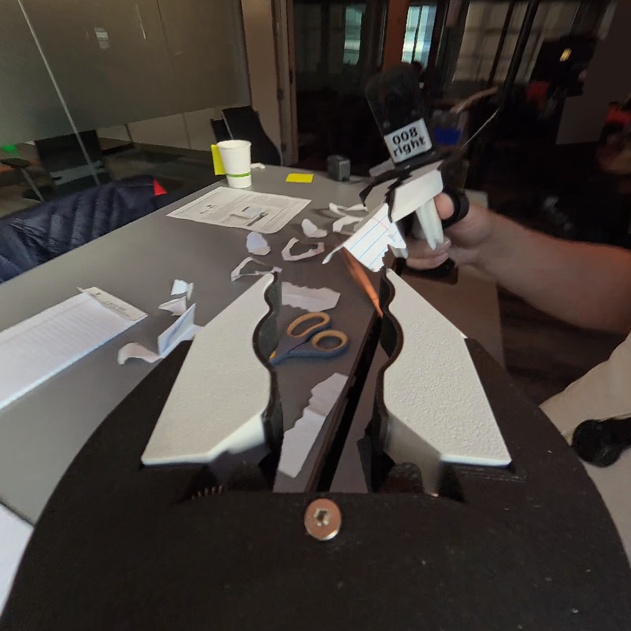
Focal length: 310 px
> Distance of the spot at <172, 212> relative to the spot at <246, 387>?
(1) 1.65m
(2) 0.78m
2
> What's the depth to the spot at <159, 66>?
(1) 2.24m
(2) 10.56m
(3) 1.03m
(4) 4.86m
1
> From where the camera is, is the spot at <149, 122> the more distant one compared to the spot at <506, 111>?
(1) Yes
(2) No
2
> At what distance from the camera does the spot at <246, 387> appear?
(1) 0.13m
(2) 0.20m
(3) 0.05m
(4) 0.08m
4
